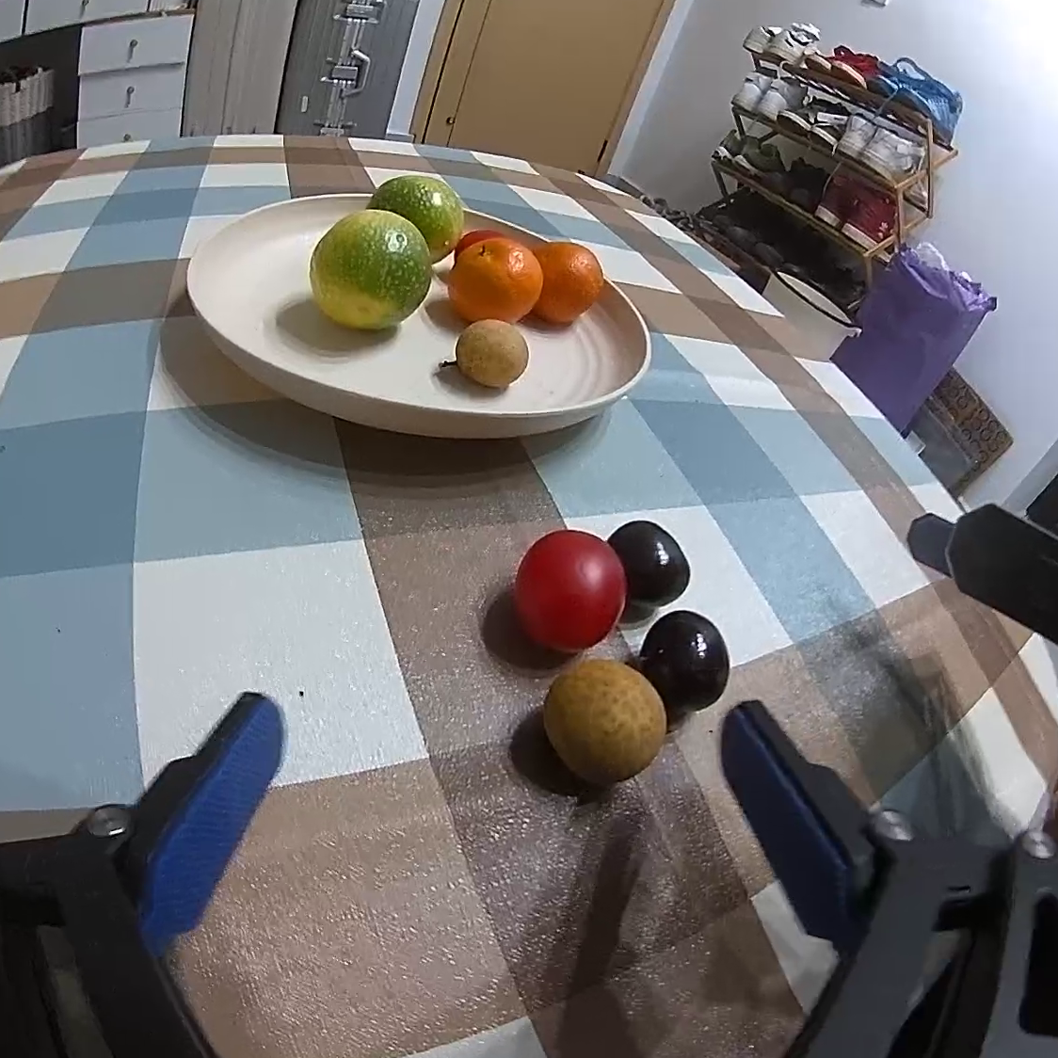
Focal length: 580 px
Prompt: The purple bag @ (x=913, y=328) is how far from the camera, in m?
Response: Depth: 1.213 m.

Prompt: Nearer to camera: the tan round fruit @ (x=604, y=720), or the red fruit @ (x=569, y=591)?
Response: I'd say the tan round fruit.

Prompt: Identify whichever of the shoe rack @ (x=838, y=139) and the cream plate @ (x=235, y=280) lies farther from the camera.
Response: The shoe rack is deeper.

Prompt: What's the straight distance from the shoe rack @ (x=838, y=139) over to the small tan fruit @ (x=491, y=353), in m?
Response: About 1.857 m apart.

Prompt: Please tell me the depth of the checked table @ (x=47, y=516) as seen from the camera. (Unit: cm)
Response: The checked table @ (x=47, y=516) sits about 15.2 cm away.

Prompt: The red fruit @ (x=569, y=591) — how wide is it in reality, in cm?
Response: My estimate is 3.3 cm.

